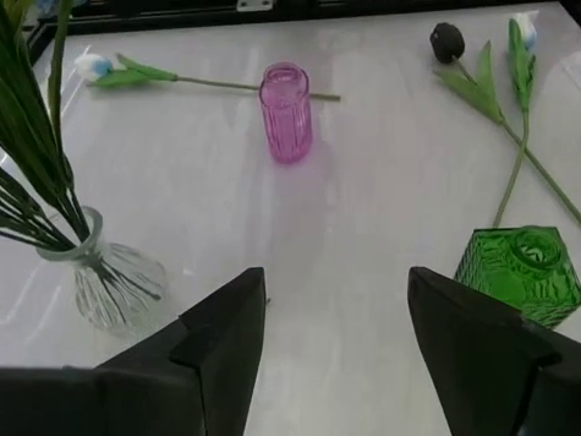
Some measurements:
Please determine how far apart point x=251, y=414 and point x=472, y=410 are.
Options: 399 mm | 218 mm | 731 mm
218 mm

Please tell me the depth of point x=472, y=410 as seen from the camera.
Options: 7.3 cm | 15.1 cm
7.3 cm

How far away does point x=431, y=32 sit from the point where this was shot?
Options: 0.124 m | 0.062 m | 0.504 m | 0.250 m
0.504 m

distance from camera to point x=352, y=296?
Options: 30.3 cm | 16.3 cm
30.3 cm

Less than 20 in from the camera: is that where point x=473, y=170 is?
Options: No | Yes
Yes

